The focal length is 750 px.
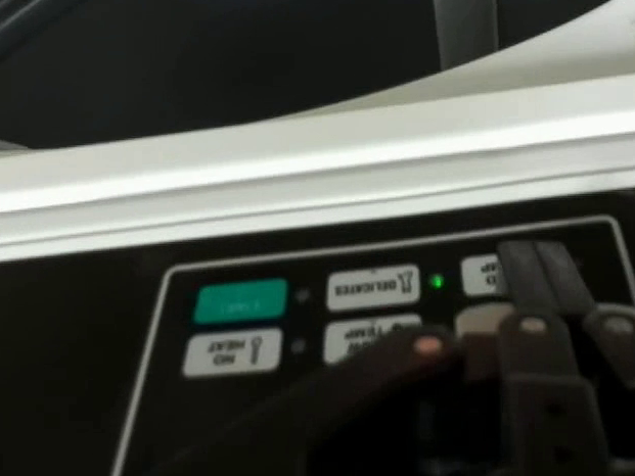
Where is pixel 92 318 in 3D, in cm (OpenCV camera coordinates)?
(-5.8, 2.1, 20.4)

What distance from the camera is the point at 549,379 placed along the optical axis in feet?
0.34

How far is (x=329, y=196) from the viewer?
0.709 feet

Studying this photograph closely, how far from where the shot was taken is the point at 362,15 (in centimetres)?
82.6

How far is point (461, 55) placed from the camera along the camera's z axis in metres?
0.84

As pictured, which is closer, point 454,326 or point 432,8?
point 454,326

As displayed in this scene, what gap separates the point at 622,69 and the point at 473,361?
0.17 m

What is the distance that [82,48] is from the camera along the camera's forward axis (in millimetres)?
746

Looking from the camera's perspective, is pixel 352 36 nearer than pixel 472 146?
No

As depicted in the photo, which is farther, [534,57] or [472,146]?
[534,57]

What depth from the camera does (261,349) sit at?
0.608 ft

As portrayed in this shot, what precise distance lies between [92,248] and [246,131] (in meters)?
0.06

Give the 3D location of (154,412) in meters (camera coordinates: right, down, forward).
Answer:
(-0.037, 0.040, 0.180)

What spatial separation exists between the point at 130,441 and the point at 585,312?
0.10 meters

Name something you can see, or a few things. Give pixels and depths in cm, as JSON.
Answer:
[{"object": "white machine", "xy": [389, 138], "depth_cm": 22.5}, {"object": "pale button", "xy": [480, 278], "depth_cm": 18.5}, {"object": "black panel", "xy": [10, 392], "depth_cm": 19.4}, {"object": "teal button", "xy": [239, 301], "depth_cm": 19.7}]

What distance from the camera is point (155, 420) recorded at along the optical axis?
0.586ft

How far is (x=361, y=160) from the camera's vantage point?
22.5cm

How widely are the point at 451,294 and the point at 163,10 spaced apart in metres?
0.68
